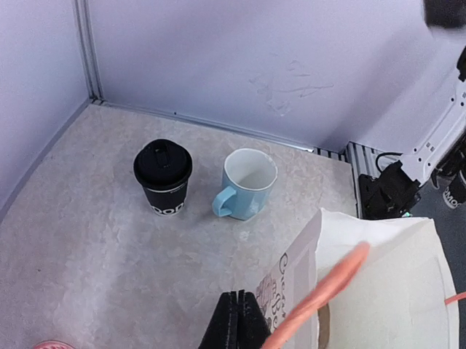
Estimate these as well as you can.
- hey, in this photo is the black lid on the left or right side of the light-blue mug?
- left
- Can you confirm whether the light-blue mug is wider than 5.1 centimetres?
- yes
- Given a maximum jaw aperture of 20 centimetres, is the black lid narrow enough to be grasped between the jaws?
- yes
